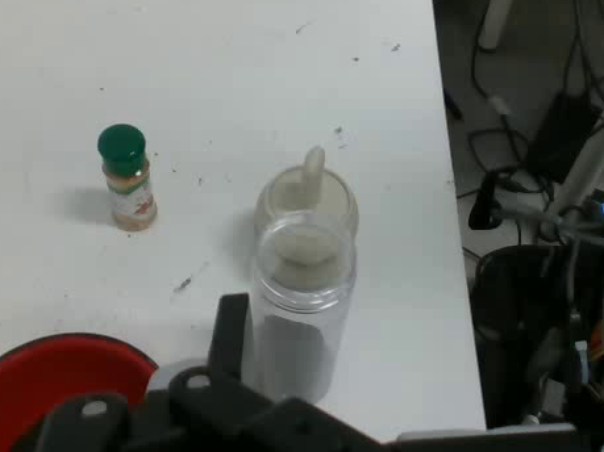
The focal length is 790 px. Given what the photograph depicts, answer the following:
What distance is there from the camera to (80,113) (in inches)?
29.59

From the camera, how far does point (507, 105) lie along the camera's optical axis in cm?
153.1

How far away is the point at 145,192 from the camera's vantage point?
64.8 centimetres

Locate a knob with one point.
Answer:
[309,204]

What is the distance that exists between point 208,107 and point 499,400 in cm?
57.7

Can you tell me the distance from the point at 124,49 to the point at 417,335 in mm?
413

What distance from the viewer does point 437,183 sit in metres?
0.733

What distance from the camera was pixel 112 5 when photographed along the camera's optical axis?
834mm

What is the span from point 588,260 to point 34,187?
63.9 cm

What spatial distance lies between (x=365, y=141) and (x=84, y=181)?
0.261 meters

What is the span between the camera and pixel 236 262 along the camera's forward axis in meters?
0.673

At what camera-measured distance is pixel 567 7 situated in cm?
169.1

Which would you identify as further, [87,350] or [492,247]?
[492,247]

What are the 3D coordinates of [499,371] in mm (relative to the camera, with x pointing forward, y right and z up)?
(1080, 265, -196)

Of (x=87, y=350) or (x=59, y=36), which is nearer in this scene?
(x=87, y=350)

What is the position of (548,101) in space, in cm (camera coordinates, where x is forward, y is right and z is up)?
(154.3, 47.5, 24.1)

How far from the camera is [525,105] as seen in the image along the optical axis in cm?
153.4

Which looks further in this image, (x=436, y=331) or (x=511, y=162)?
(x=511, y=162)
